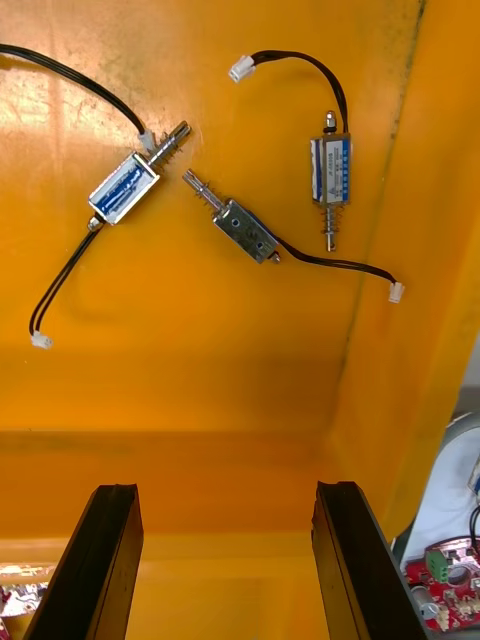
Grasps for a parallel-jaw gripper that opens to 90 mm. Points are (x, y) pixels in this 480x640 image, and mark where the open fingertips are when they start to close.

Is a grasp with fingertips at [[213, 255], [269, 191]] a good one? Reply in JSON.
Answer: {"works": true}

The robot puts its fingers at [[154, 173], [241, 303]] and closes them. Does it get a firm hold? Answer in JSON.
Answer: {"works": false, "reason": "misses"}

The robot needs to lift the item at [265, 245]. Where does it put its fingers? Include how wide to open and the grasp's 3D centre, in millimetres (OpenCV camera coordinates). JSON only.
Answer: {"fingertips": [[206, 245], [260, 187]], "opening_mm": 37, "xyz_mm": [1, -44, 186]}

